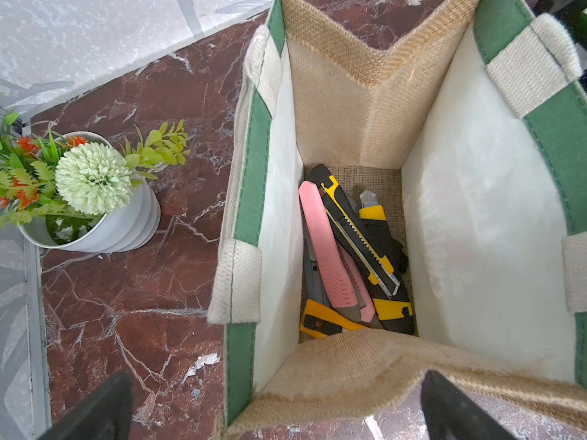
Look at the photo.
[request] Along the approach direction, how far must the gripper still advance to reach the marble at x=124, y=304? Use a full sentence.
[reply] The along-axis distance from the fingertips to the marble at x=124, y=304 works out to 0.243 metres.
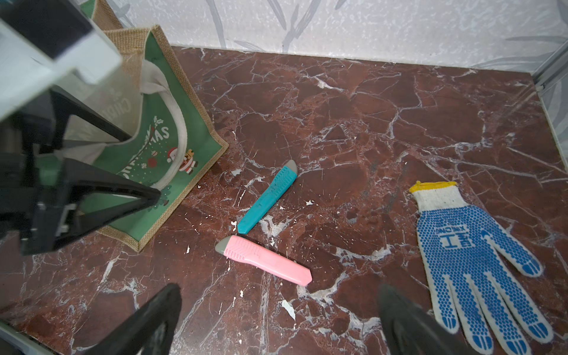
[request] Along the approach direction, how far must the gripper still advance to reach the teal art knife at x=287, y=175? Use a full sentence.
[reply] The along-axis distance from the fingertips to the teal art knife at x=287, y=175 works out to 0.273 metres.
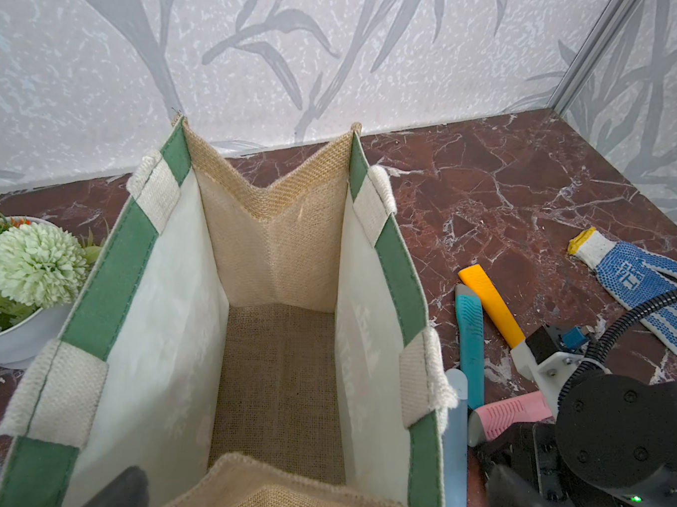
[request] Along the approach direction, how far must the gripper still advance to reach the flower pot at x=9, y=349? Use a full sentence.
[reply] The along-axis distance from the fingertips to the flower pot at x=9, y=349 works out to 0.175 metres.
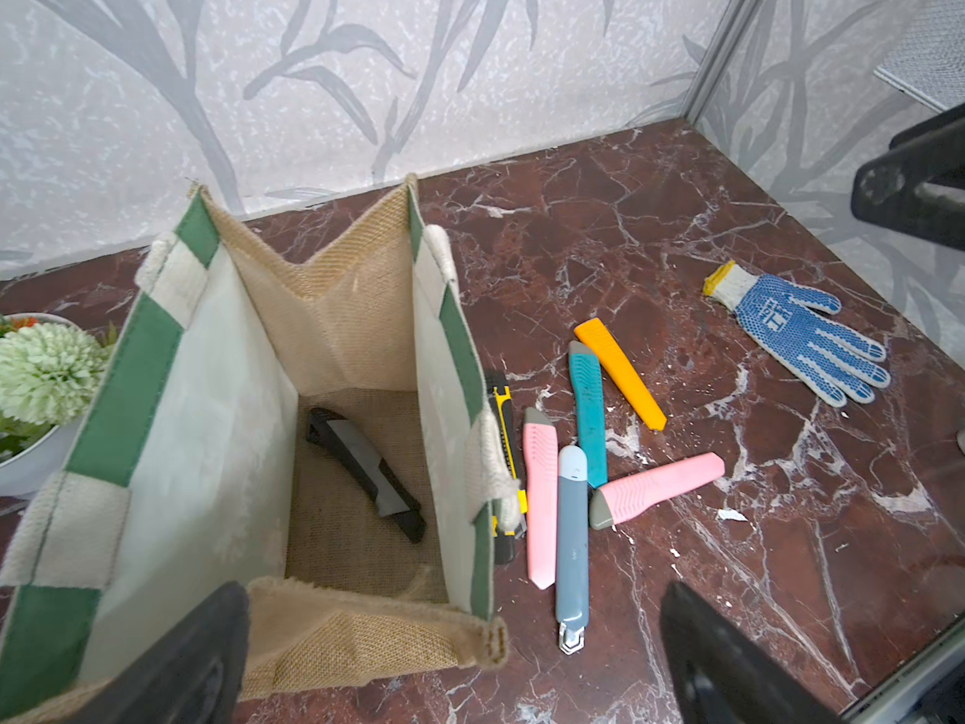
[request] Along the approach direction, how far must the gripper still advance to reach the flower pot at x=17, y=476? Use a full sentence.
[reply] The along-axis distance from the fingertips to the flower pot at x=17, y=476 works out to 0.166 metres.
